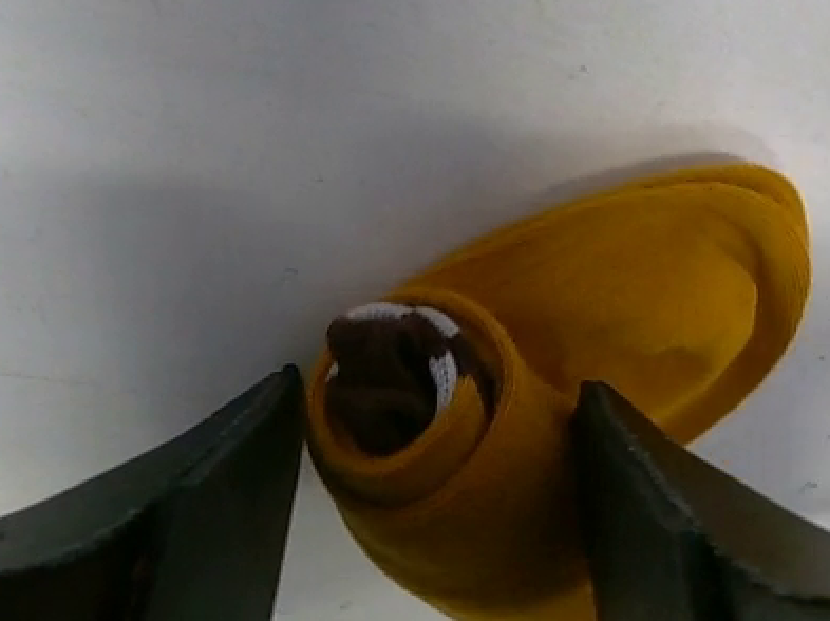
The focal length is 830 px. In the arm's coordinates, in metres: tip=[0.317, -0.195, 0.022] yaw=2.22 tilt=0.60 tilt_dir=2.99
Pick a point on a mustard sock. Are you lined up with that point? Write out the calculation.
Mustard sock: at (659, 286)
Spot straight below the gripper: (439, 395)
Error right in the image ≈ 0.045 m
Error up in the image ≈ 0.013 m
Image right, in the arm's axes = (cos(yaw), sin(yaw)) = (cos(2.22), sin(2.22)) = (-0.605, 0.797)
Image up, in the arm's axes = (-sin(yaw), cos(yaw)) = (-0.797, -0.605)
Move = error right × image right + error up × image up = 0.045 × (-0.605, 0.797) + 0.013 × (-0.797, -0.605) = (-0.038, 0.028) m
Goal = tip + move = (0.317, -0.195) + (-0.038, 0.028) = (0.279, -0.167) m
Distance to move = √((-0.038)² + 0.028²) = 0.047 m
Lined up (within 0.02 m)? 0.047 ≥ 0.02, so no
